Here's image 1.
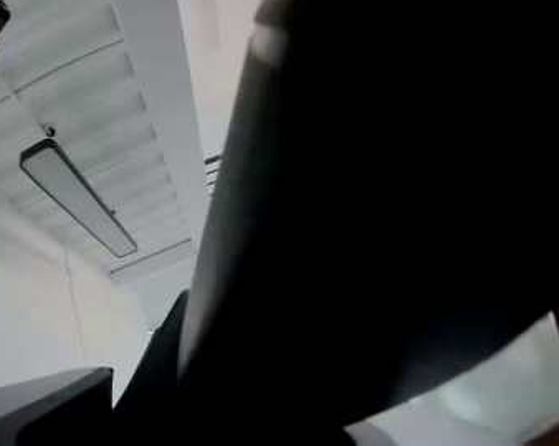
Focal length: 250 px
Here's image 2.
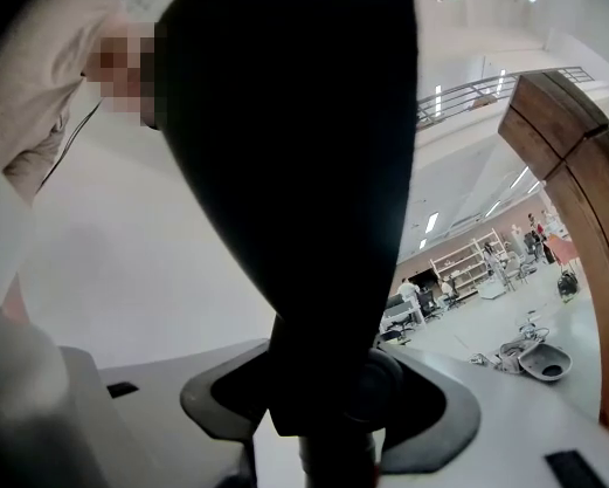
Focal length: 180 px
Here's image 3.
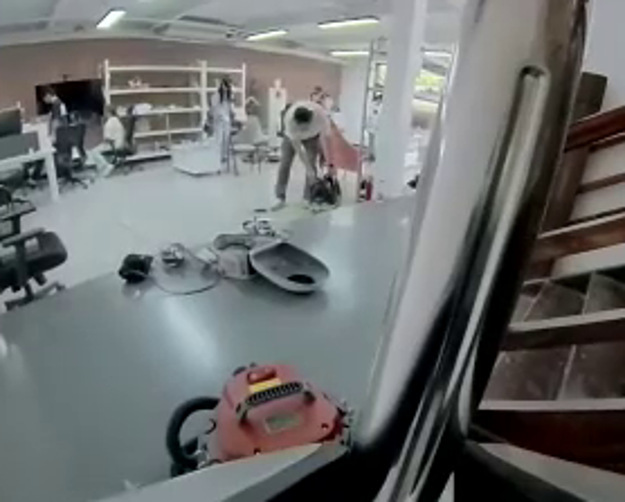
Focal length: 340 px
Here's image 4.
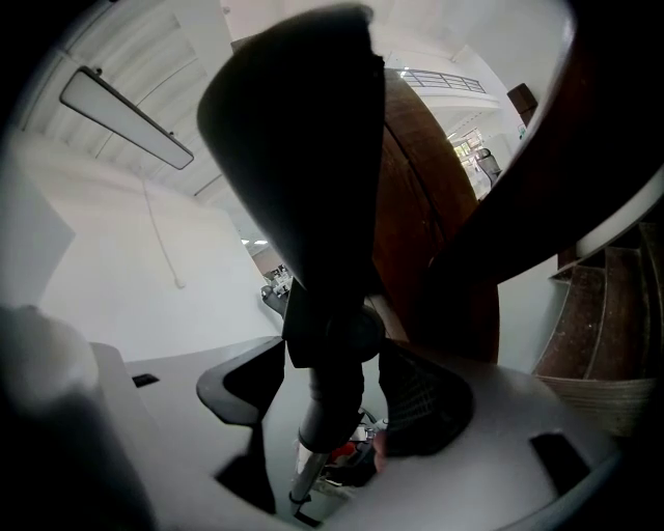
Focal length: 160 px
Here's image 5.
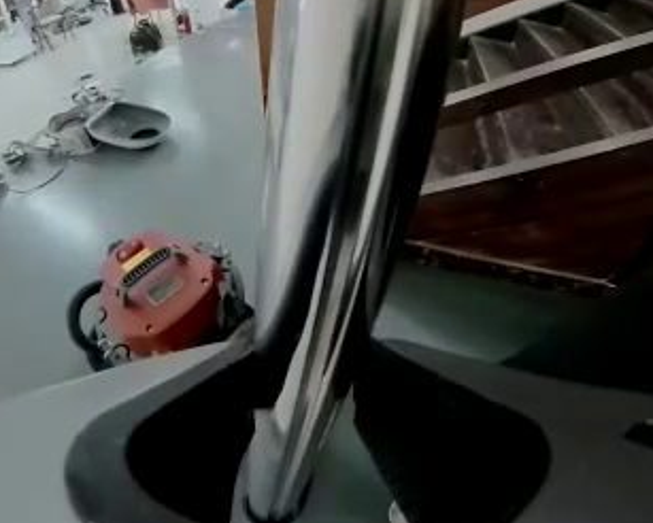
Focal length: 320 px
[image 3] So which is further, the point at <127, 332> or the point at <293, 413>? The point at <127, 332>
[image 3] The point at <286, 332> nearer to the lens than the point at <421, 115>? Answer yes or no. Yes
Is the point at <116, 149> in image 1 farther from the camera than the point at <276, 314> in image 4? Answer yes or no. No
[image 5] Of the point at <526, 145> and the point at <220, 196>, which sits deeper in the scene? The point at <220, 196>
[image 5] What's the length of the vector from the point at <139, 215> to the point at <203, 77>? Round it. 1.4 meters
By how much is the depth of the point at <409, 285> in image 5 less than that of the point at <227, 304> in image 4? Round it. 0.5 meters
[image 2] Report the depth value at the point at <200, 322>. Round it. 0.8 meters
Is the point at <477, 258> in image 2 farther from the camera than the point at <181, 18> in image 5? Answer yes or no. Yes
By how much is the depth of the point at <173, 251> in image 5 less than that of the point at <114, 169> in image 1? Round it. 0.9 meters
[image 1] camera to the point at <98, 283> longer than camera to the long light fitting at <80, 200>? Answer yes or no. Yes
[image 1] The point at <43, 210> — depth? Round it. 1.3 meters
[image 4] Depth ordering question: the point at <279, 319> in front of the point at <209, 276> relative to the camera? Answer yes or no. No
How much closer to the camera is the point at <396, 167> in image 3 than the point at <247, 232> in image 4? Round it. 0.7 meters
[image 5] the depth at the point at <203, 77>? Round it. 2.0 meters
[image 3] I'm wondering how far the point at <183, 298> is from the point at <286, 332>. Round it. 0.6 meters
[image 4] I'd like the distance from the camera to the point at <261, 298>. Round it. 2.5 meters
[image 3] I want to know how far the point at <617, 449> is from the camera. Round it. 0.6 meters
